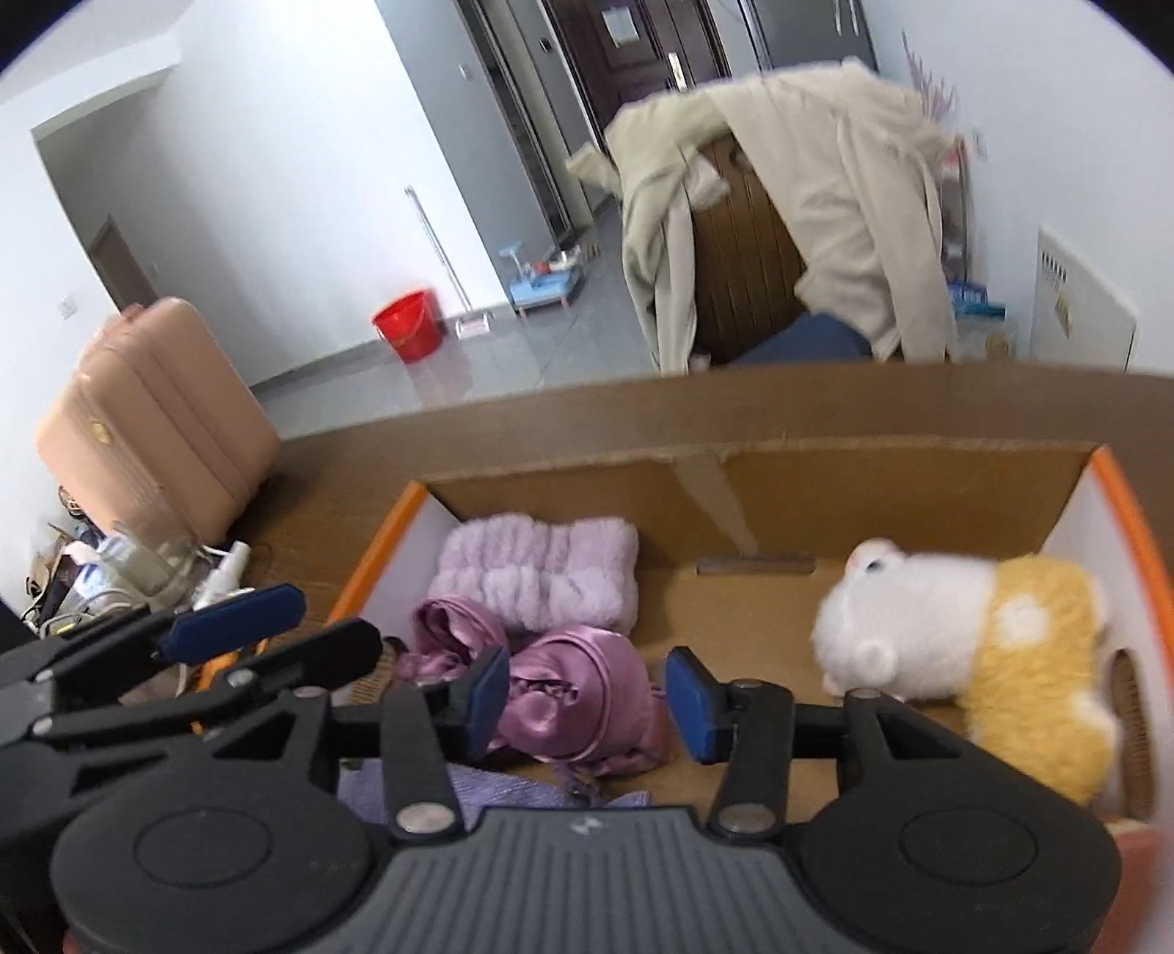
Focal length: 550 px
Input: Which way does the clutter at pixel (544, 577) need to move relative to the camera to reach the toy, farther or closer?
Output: closer
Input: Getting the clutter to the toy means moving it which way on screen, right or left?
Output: right
